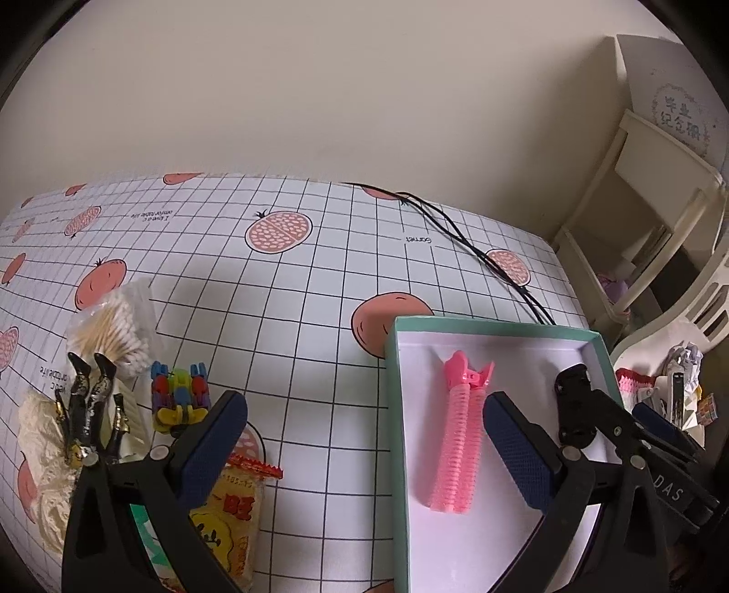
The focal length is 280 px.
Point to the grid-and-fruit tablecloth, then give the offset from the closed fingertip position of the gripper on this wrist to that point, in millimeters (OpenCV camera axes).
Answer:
[292,292], offset (-56, -52, 89)

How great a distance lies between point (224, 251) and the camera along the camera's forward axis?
23.3 cm

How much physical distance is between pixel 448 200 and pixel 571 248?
240mm

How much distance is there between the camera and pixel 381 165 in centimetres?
37.7

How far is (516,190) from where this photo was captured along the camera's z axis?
38.0 cm

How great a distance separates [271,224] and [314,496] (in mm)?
244

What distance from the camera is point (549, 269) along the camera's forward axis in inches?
12.59

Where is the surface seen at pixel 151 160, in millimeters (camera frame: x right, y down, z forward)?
(-380, -276, 338)

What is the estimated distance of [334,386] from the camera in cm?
18.1

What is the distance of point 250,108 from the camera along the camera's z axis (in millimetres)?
298

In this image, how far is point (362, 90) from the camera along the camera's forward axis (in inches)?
11.22

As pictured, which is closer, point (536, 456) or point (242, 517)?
point (536, 456)

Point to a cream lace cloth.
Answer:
(39, 456)

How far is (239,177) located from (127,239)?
165mm

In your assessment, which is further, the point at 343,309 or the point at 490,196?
the point at 490,196

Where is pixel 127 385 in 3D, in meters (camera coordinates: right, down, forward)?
(-0.169, 0.051, 0.143)

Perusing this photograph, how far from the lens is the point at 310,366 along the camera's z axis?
0.610ft

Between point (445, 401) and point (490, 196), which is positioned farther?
point (490, 196)
